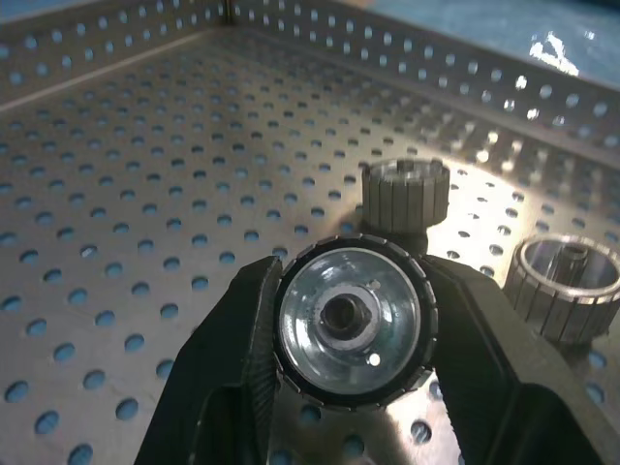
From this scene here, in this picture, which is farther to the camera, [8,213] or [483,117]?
[483,117]

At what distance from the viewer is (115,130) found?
22.5 cm

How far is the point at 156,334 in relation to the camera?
13.6 centimetres

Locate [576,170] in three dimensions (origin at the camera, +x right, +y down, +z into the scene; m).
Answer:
(0.164, -0.041, 0.228)

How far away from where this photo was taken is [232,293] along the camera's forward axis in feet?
0.276

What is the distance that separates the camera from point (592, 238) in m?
0.190

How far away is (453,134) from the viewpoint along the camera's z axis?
0.812ft

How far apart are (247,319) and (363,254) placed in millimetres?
36

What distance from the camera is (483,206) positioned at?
20.0 centimetres

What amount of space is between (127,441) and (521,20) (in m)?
0.583

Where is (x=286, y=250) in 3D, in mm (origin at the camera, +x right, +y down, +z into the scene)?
(-10, 7, 170)

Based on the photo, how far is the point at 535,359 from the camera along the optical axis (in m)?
0.062

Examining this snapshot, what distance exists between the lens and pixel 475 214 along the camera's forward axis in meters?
0.195

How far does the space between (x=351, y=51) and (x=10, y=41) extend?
21.7 centimetres

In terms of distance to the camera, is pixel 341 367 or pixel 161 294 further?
pixel 161 294

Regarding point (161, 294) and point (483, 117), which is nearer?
point (161, 294)

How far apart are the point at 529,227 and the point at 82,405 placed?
0.206 metres
